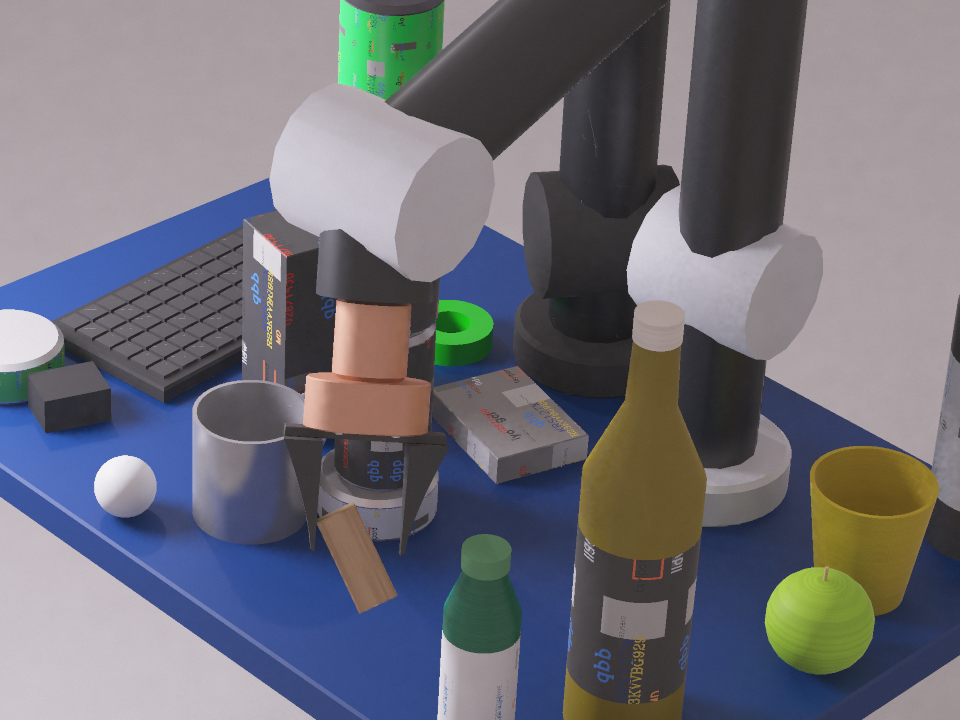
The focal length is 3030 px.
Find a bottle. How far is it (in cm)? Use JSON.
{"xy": [637, 542], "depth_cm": 182.1}
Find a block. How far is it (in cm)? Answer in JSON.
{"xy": [69, 397], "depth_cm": 217.5}
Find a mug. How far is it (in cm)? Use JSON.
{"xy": [246, 462], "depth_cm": 204.3}
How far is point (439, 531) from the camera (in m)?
2.103
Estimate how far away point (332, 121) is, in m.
1.803
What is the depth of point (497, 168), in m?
3.835
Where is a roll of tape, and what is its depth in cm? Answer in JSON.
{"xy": [462, 334], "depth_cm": 229.0}
